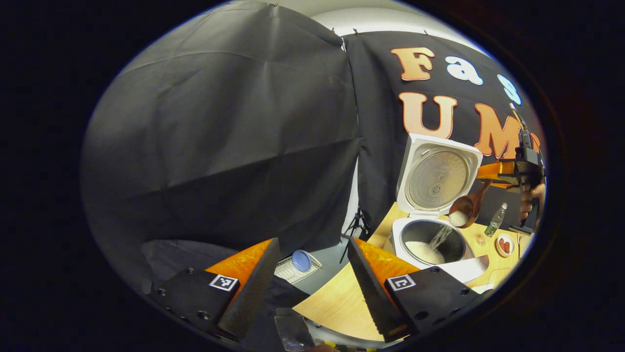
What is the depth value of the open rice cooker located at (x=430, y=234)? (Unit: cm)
It's 36.1 cm away.

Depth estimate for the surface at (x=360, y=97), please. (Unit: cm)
The depth is 88.4 cm.

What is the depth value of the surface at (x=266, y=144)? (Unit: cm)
Depth: 45.6 cm.

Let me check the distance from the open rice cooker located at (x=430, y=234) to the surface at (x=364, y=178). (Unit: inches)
Looks like 30.0 in.

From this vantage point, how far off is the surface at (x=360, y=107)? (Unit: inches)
Its depth is about 36.2 in.

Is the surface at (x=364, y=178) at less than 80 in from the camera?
yes

